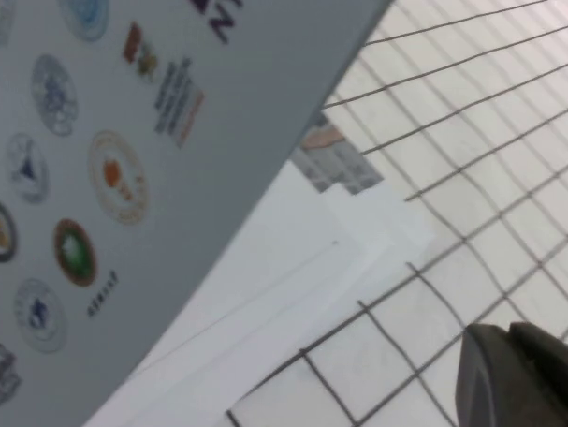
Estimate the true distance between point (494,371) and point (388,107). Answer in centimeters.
I get 34.8 centimeters.
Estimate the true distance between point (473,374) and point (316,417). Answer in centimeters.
I get 17.1 centimeters.
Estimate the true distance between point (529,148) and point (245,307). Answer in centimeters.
I get 31.7 centimeters.
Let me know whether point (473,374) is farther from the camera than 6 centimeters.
yes
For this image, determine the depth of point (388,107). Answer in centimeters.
Roughly 41.9 centimeters.
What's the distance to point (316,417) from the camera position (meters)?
The camera is 0.258 meters from point (316,417).
